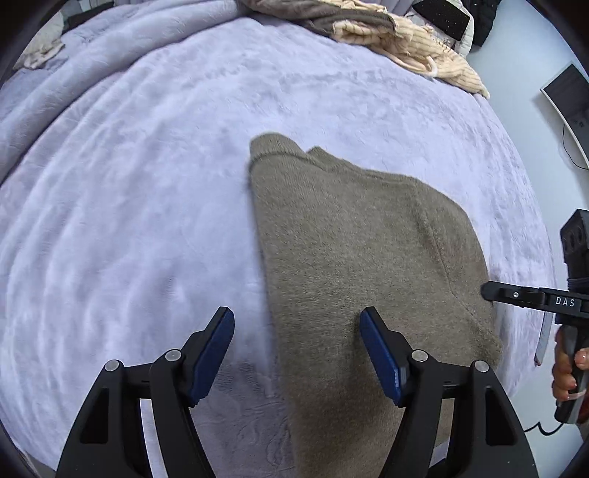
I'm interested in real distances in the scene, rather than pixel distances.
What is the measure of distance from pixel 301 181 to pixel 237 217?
61 mm

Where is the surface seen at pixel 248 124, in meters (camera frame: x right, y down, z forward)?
(-0.053, -0.139, 0.220)

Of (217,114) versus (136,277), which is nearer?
(136,277)

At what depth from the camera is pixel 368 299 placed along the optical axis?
151 millimetres

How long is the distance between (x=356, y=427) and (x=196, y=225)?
0.663 feet

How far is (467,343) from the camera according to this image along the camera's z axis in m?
0.140

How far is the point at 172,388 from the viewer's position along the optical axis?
0.058m

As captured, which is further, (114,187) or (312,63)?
(312,63)

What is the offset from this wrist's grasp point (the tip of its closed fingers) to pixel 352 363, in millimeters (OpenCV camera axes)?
(37, 39, 2)

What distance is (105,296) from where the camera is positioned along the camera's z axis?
0.148 m

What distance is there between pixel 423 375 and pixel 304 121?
266 millimetres

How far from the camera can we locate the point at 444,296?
0.530 ft

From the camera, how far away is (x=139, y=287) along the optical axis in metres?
0.160

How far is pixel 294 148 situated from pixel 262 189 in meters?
0.058

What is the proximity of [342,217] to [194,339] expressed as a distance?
13.8cm

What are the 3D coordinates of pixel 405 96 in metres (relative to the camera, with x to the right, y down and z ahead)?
(0.191, -0.268, 0.297)

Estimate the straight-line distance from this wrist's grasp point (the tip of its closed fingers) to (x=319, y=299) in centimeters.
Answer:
2.4

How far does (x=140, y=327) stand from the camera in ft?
0.493

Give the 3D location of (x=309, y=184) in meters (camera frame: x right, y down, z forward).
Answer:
(0.011, -0.055, 0.186)

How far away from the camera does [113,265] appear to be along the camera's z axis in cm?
15.7

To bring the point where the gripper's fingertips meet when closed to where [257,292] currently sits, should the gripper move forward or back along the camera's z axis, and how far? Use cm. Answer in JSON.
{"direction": "forward", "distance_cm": 3.6}

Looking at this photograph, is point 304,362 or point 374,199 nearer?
point 304,362

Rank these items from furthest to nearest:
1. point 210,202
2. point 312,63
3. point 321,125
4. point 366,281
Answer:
point 312,63, point 321,125, point 210,202, point 366,281

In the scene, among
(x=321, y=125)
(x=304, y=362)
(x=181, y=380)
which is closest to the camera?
(x=181, y=380)

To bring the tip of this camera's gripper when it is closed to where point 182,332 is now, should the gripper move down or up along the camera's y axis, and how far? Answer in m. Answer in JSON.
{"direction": "down", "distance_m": 0.030}

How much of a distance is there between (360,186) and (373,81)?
10.06 inches

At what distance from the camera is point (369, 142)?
0.248 m
